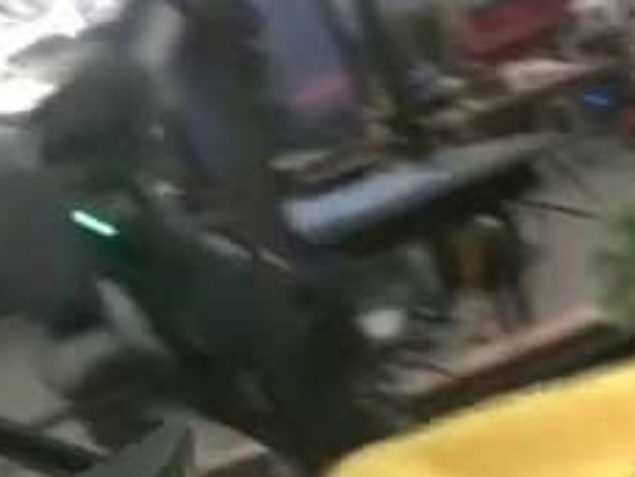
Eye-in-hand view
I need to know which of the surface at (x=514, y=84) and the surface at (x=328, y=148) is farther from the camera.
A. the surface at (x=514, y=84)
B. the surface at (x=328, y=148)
A.
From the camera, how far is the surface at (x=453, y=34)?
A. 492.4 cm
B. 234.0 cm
A.
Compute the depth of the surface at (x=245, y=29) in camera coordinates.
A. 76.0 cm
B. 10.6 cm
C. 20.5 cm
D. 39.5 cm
A.
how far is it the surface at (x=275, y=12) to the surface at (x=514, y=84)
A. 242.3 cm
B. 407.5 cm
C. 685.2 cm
B.
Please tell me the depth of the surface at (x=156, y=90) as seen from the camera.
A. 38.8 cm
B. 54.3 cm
B.
